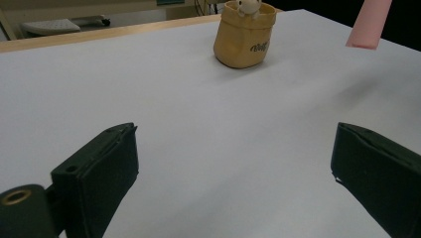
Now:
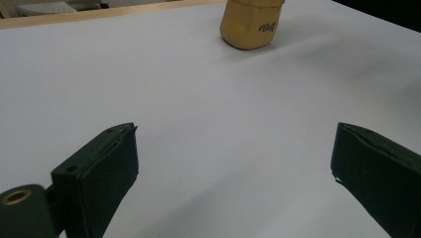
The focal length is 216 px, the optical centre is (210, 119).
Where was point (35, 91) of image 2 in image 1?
[32, 114]
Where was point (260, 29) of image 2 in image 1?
[252, 49]
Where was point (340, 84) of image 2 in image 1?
[329, 102]
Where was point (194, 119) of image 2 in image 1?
[185, 140]
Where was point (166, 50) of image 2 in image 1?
[161, 70]
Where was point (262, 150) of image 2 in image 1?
[251, 170]
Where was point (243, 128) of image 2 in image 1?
[233, 148]
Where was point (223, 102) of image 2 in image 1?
[215, 122]
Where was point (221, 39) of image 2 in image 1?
[215, 58]
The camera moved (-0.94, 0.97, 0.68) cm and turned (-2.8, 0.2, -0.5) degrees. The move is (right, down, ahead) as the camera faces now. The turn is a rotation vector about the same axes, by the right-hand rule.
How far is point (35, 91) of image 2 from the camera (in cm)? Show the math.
Same point in image 1: (32, 114)
Lens distortion: small
Corrected for the turn = (32, 114) rotated by (2.8, -0.2, 0.5) degrees = (30, 102)
Parallax in y = 102 - 91 = 11 px
Pixels from centre = 102 - 119 = -17 px
Depth = (focal length * move down - pixels from centre * move ahead) / parallax = (216 * 0.97 - (-17) * 0.68) / 11 = (209.52 - (-11.56)) / 11 = 221.08 / 11 = 20.1 cm
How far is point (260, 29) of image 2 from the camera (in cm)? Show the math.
Same point in image 1: (252, 49)
Lens distortion: small
Corrected for the turn = (252, 49) rotated by (2.8, -0.2, 0.5) degrees = (253, 38)
Parallax in y = 38 - 29 = 9 px, too small to triangulate
Depth ≈ 29.1 cm
